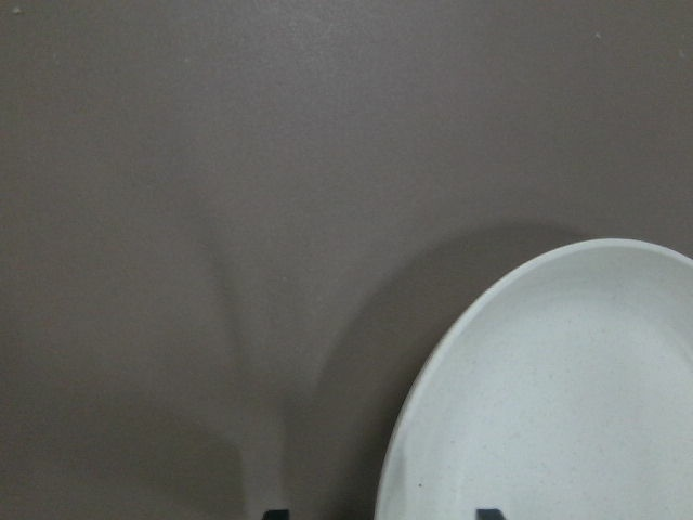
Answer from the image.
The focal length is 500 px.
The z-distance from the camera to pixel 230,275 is 6.4 inches.
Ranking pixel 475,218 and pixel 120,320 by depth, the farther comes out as pixel 475,218.
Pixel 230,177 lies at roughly 6.5 inches from the camera.
